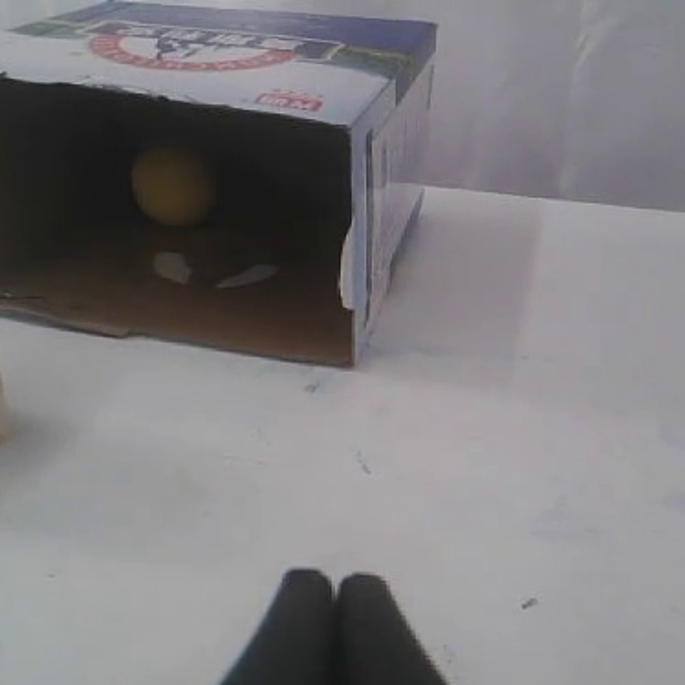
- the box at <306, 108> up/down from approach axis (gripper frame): 5.2 centimetres up.
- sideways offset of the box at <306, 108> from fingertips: 0.9 centimetres to the left.
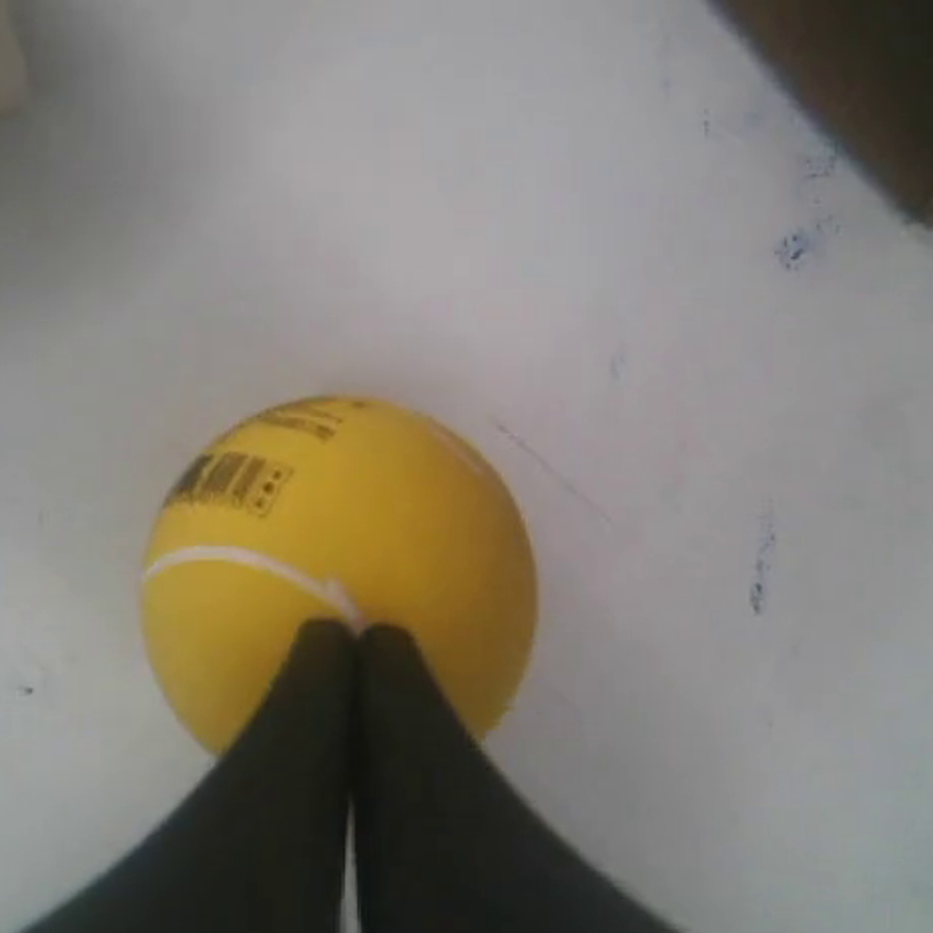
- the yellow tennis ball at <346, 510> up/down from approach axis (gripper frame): 1.8 centimetres up.
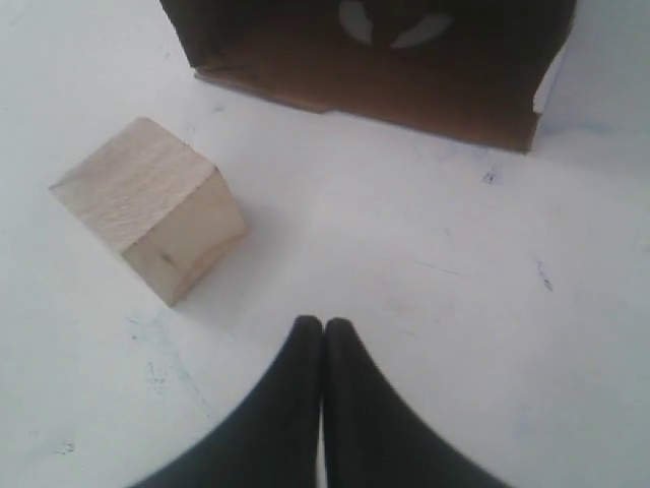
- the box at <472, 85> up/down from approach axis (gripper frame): 4.0 centimetres up.
